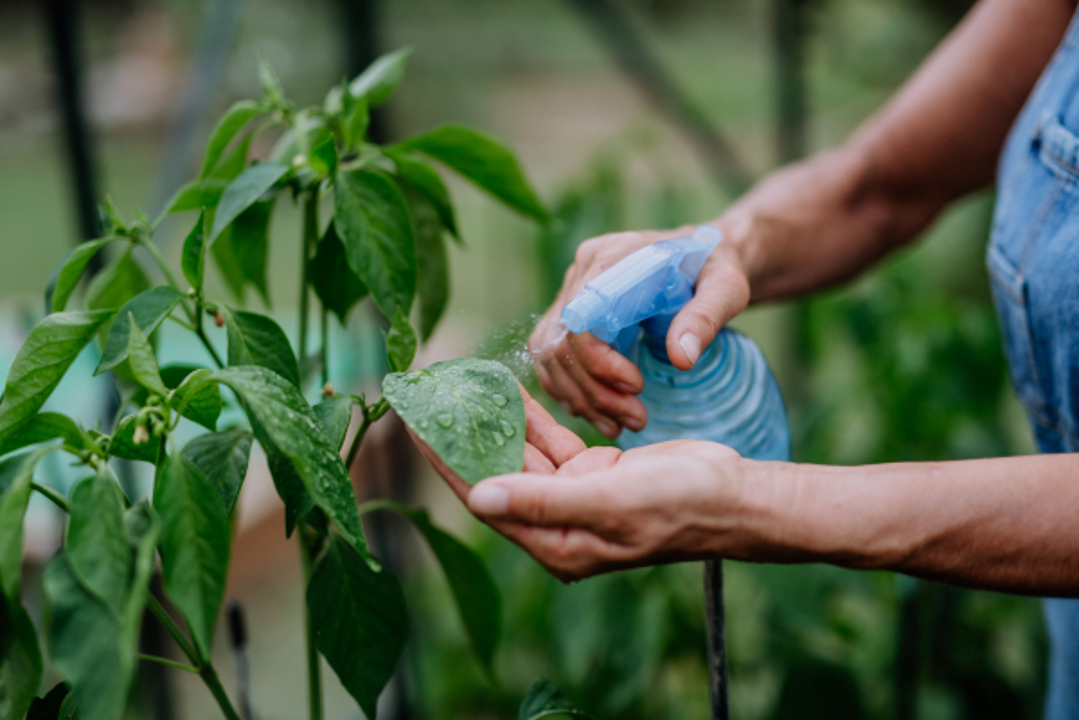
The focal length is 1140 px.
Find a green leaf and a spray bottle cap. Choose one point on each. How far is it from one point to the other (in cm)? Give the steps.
Green leaf: at (193, 546), depth ~ 52.6 cm
Spray bottle cap: at (641, 287), depth ~ 65.9 cm
Offset in the image plane ~ 25.4 cm
Depth offset = 65.9 - 52.6 = 13.3 cm
Total distance = sqrt(offset in the image plane**2 + depth offset**2) = sqrt(25.4**2 + 13.3**2) = 28.7 cm
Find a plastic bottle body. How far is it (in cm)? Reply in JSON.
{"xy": [714, 400], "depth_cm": 69.3}
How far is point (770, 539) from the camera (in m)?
0.599
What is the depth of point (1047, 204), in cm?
76.0
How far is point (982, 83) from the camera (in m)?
0.936
